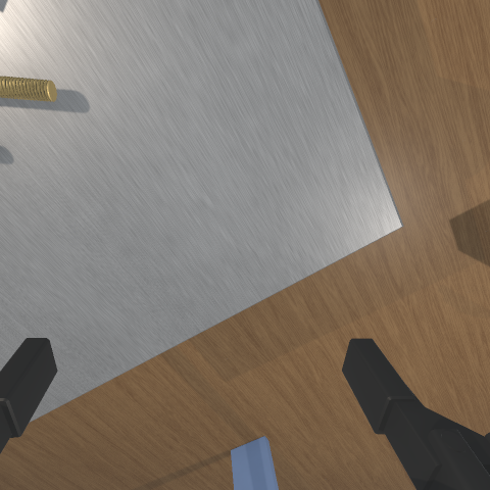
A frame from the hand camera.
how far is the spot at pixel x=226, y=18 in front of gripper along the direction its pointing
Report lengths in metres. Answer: Around 0.102 metres.
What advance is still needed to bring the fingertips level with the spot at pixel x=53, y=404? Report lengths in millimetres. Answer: Around 101 millimetres.
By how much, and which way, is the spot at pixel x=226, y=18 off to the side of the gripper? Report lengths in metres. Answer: Right: 0.013 metres.
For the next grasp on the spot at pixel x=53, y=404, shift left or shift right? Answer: Left.
